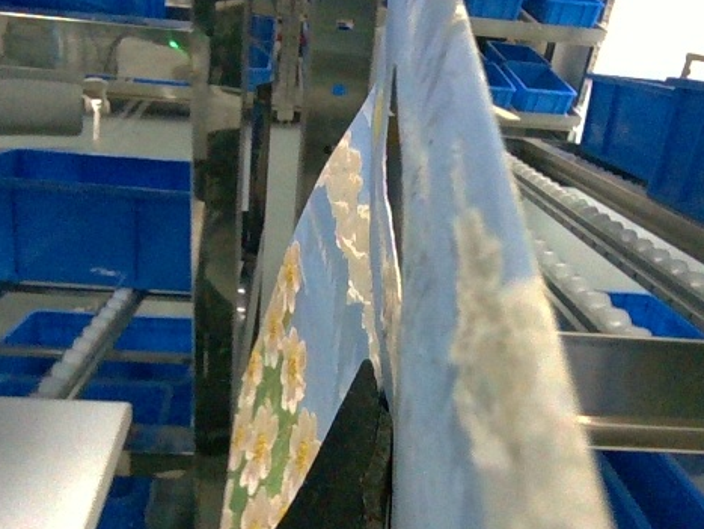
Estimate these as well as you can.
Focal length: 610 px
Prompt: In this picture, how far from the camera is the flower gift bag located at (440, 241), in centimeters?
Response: Around 7.8 cm

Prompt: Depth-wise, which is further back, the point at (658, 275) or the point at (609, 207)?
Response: The point at (609, 207)

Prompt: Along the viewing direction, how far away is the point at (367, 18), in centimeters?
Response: Around 41.6 cm

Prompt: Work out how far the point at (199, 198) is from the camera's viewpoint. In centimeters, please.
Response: Around 47.6 cm

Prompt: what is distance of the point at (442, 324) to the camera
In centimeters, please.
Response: Around 7.1 cm

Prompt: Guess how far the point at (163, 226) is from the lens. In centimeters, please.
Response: Around 91.8 cm

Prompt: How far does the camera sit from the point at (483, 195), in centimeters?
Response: Around 7.1 cm

